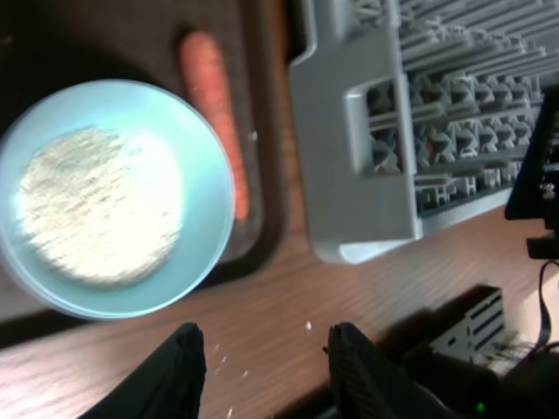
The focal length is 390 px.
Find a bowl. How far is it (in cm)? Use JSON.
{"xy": [124, 107], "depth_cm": 21.1}
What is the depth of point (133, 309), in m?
0.20
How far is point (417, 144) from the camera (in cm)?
39.9
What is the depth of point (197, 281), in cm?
21.6
